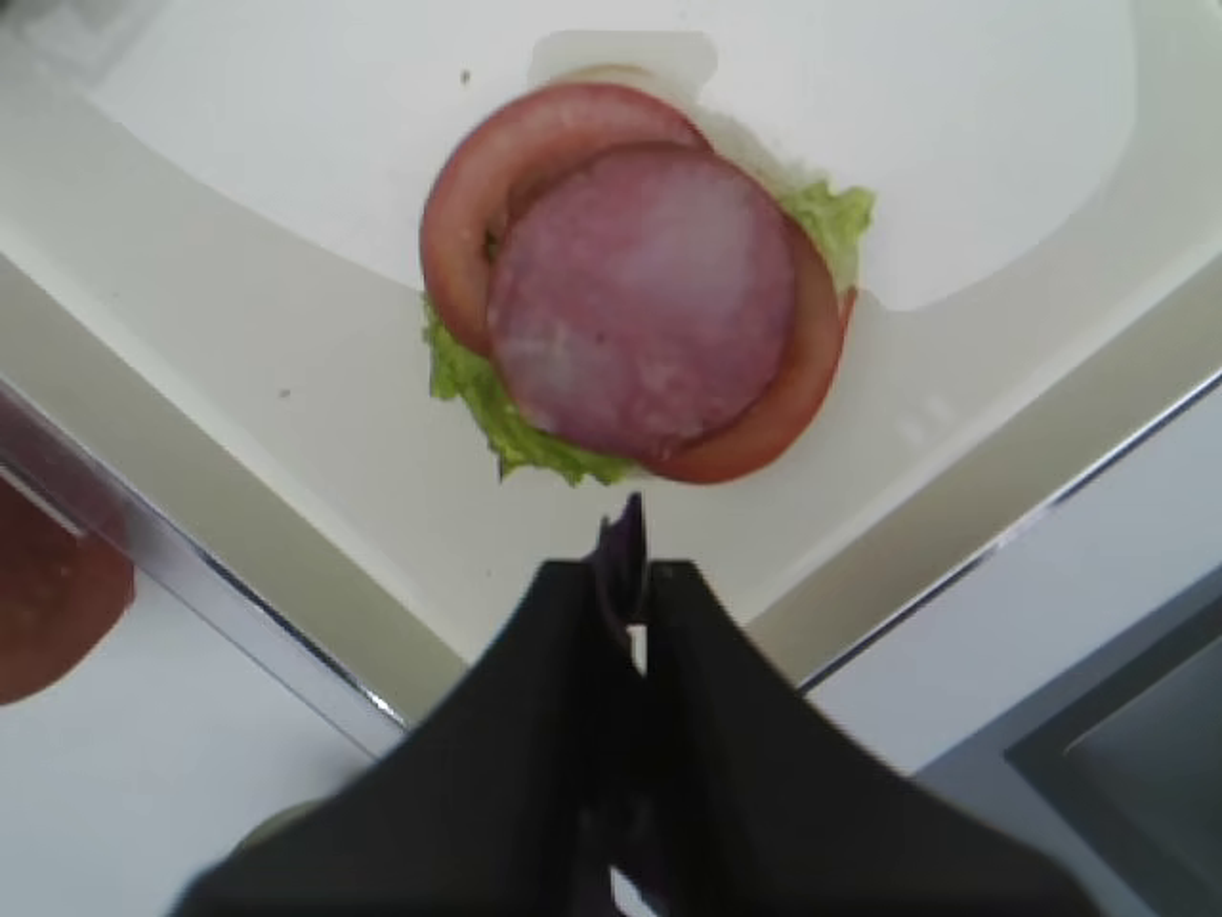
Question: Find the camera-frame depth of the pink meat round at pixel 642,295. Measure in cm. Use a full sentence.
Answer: Relative to the camera, the pink meat round at pixel 642,295 sits at a depth of 18.1 cm.

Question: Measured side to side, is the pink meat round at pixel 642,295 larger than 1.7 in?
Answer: Yes.

